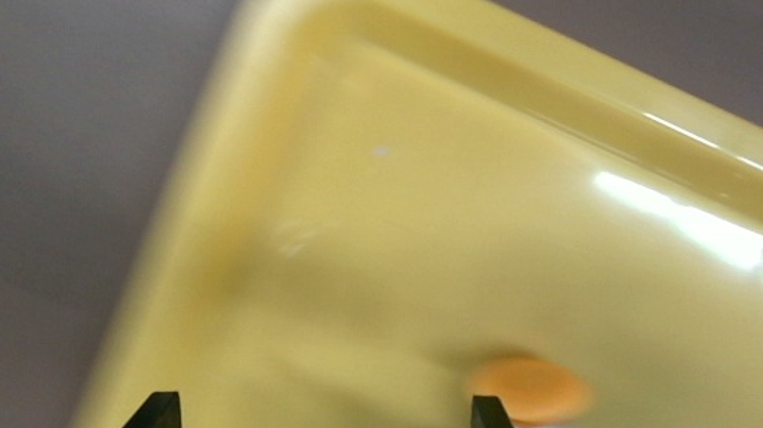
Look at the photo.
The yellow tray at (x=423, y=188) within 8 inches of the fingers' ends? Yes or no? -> Yes
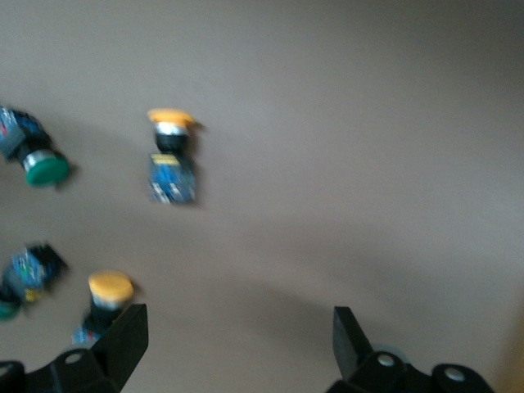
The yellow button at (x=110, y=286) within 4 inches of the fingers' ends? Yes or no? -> No
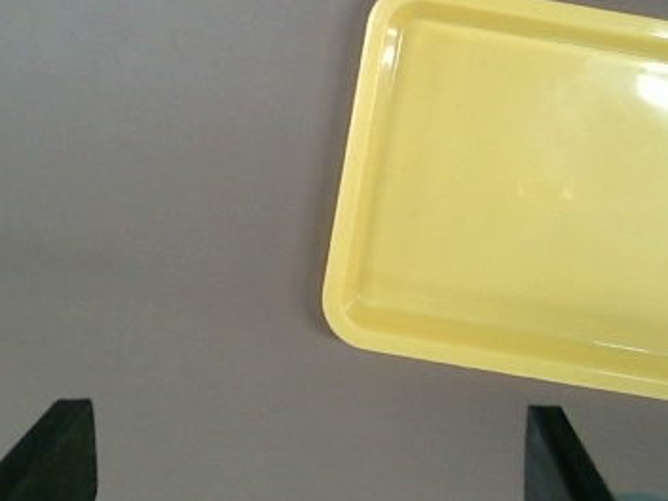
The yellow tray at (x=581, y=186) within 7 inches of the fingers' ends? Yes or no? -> No
